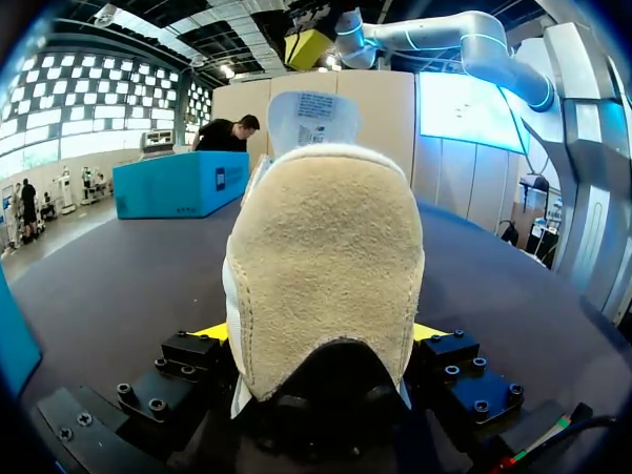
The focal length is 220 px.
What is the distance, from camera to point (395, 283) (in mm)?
69

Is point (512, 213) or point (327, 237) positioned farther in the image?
point (512, 213)

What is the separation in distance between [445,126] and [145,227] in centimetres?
210.7

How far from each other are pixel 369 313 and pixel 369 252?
0.065 ft

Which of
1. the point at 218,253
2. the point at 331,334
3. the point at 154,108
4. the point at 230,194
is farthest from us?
the point at 154,108

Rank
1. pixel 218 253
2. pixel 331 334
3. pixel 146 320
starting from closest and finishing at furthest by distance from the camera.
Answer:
1. pixel 331 334
2. pixel 146 320
3. pixel 218 253

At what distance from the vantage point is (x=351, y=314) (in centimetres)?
6.6

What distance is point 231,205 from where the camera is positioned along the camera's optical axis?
1.790 ft

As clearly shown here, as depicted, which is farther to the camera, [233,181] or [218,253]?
[233,181]

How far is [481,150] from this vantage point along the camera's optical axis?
1.851 metres

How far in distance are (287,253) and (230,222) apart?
375mm

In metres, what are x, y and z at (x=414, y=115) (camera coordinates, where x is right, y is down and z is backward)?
(0.972, -1.214, -1.809)

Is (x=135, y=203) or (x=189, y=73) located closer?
(x=135, y=203)

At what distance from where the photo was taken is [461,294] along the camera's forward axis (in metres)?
0.190

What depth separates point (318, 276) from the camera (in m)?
0.067

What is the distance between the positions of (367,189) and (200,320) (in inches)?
6.36

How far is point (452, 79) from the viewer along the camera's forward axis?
131.5 centimetres

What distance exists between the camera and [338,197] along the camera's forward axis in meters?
0.065

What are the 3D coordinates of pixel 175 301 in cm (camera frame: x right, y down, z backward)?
(-13.1, 5.9, -17.0)

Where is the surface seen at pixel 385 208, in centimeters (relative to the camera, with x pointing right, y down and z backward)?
(2.2, -0.9, -6.7)

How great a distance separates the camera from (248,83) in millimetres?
2118

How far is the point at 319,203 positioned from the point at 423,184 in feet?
7.689

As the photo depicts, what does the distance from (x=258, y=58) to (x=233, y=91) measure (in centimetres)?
355.8
